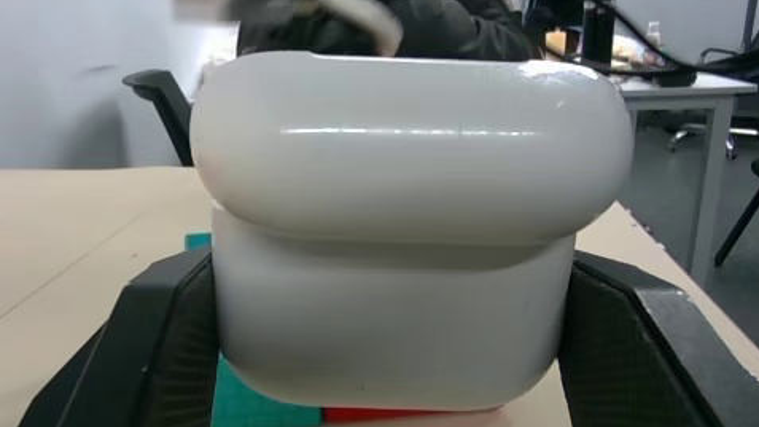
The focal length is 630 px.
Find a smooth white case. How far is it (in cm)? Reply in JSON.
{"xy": [401, 207], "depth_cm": 7.4}
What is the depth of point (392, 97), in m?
0.075
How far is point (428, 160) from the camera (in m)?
0.072
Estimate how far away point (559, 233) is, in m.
0.077
